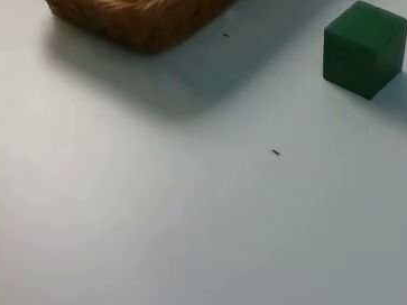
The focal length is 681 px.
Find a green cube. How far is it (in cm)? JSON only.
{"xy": [364, 48], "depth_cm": 53.7}
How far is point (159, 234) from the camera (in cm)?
49.5
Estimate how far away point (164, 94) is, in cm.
58.9
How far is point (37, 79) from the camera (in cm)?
60.9
